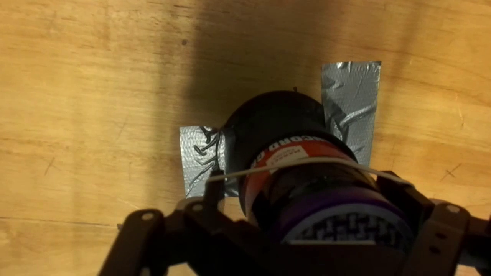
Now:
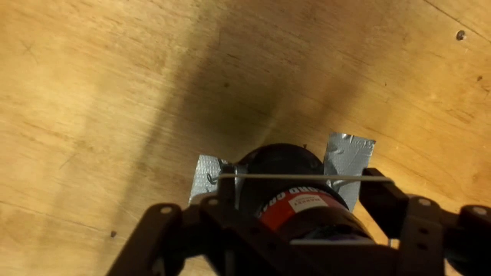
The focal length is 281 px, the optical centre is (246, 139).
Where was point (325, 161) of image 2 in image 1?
[323, 100]
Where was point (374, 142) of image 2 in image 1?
[379, 62]
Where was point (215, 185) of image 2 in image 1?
[205, 156]
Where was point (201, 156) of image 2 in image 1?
[181, 129]
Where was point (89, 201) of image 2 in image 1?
[85, 200]
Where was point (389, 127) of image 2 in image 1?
[395, 40]
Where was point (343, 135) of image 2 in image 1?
[339, 64]
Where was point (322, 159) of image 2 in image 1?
[319, 99]
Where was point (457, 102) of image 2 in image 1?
out of view
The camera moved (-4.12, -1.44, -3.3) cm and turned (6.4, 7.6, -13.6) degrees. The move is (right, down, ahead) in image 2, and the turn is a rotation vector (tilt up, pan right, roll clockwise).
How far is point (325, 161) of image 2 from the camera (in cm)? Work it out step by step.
Same point in image 1: (323, 100)
Lens distortion: small
With the camera's turn undone = (323, 100) rotated by (-6.4, -7.6, 13.6) degrees = (287, 146)
Disparity in x = 287 - 325 = -38 px
Pixels from centre = 287 - 246 = 41 px
Depth = (focal length * move right - pixels from centre * move ahead) / disparity = (281 * (-4.12) - 41 * (-3.3)) / (-38) = (-1157.72 - (-135.3)) / (-38) = -1022.42 / (-38) = 26.9 cm
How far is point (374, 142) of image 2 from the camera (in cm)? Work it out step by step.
Same point in image 1: (379, 62)
Lens distortion: small
With the camera's turn undone = (379, 62) rotated by (-6.4, -7.6, 13.6) degrees = (344, 124)
Disparity in x = 344 - 374 = -30 px
Pixels from centre = 344 - 246 = 98 px
Depth = (focal length * move right - pixels from centre * move ahead) / disparity = (281 * (-4.12) - 98 * (-3.3)) / (-30) = (-1157.72 - (-323.4)) / (-30) = -834.32 / (-30) = 27.8 cm
